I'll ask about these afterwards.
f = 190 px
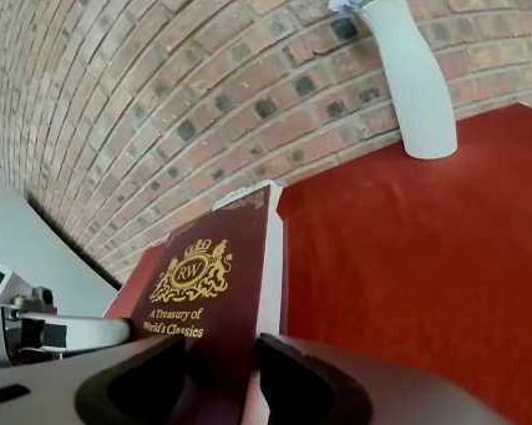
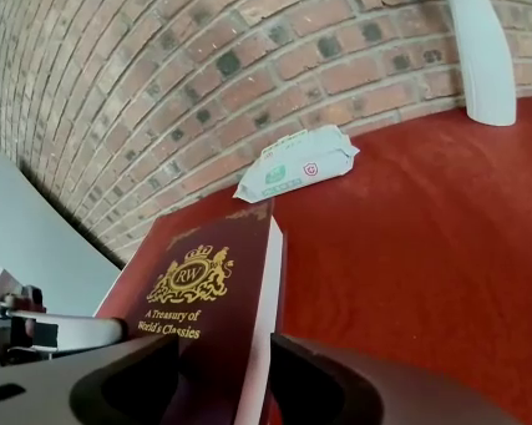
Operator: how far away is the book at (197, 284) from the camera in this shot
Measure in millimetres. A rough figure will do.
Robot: 116
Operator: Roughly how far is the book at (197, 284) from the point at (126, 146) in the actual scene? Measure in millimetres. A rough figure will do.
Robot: 523
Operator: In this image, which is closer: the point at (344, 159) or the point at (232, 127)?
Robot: point at (344, 159)
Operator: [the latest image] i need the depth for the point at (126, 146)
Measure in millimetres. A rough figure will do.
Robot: 434
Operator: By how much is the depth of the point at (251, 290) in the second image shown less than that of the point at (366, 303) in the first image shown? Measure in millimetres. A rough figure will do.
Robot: 51
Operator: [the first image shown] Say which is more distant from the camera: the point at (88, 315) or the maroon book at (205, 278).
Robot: point at (88, 315)
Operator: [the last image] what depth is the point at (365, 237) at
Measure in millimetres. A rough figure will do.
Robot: 184
